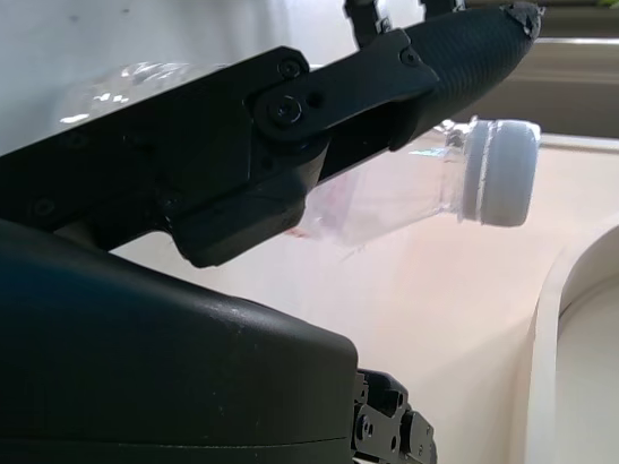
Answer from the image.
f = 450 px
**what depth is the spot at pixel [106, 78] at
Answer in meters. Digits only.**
0.191

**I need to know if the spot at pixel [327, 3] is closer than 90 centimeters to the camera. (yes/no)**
yes

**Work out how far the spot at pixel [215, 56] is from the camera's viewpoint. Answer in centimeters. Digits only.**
25.9

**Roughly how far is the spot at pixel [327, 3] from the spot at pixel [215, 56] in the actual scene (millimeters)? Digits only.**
153

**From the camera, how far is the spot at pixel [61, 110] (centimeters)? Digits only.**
18.1

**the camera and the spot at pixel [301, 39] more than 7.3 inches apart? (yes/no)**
yes

